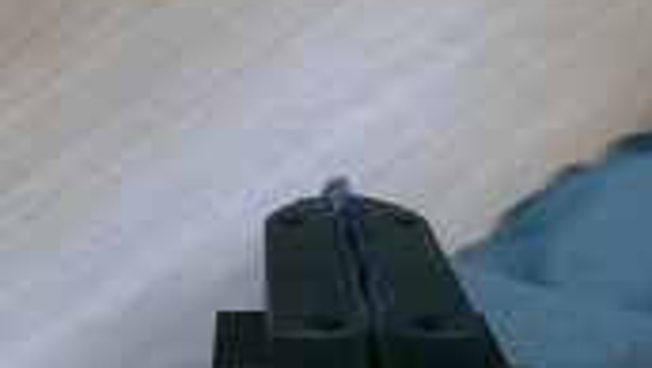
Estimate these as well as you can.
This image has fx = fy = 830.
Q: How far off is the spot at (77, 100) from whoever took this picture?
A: 16.5 cm
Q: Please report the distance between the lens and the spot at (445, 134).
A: 16.9 cm
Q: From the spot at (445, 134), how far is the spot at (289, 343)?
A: 9.5 cm
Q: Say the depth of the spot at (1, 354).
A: 14.1 cm
